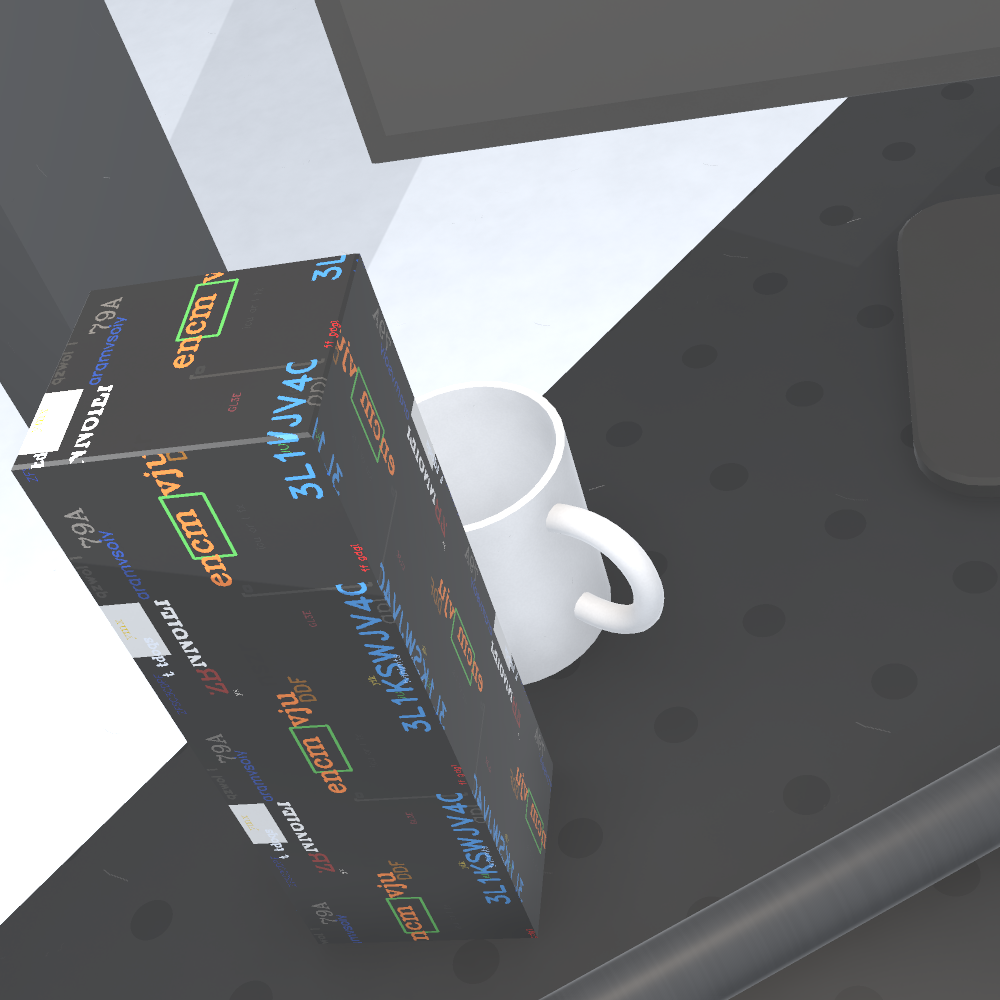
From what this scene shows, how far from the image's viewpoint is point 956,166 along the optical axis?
696 millimetres

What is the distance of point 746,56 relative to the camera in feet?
1.74

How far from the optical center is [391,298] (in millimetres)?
2158

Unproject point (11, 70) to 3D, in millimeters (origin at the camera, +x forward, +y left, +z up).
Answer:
(1568, 491, 432)

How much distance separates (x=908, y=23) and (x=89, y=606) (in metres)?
1.52

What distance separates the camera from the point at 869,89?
1.753 feet

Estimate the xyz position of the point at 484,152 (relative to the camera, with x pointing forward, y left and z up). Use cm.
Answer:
(236.0, 2.3, 52.6)

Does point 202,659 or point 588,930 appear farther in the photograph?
point 588,930

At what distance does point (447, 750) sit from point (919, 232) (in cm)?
35.7

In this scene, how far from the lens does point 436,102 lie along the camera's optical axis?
1.833ft

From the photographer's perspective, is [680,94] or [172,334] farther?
[680,94]

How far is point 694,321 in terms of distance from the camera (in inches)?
26.19

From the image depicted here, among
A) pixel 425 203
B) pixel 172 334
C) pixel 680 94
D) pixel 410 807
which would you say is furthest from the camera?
pixel 425 203

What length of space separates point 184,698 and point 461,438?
18.5cm

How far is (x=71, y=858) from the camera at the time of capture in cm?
54.5

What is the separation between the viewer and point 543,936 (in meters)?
0.48

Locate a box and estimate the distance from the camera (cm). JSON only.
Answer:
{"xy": [301, 593], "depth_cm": 36.9}

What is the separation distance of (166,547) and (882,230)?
419 mm
